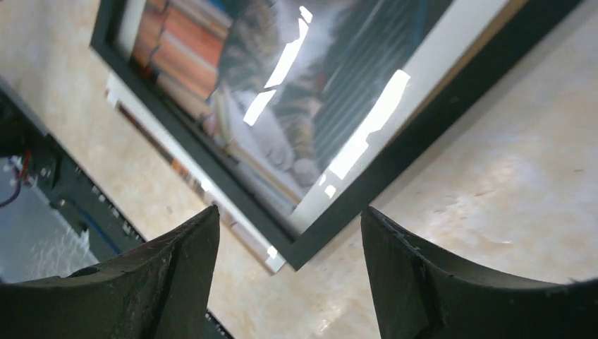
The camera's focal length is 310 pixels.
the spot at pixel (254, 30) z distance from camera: 0.263 metres
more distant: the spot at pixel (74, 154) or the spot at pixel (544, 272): the spot at pixel (74, 154)
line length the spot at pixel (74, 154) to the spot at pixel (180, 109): 0.247 metres
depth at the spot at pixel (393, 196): 0.244 metres
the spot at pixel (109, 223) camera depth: 0.449 metres
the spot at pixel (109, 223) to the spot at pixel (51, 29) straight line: 0.274 metres
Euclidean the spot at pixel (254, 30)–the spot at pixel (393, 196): 0.184 metres
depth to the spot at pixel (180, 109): 0.327 metres
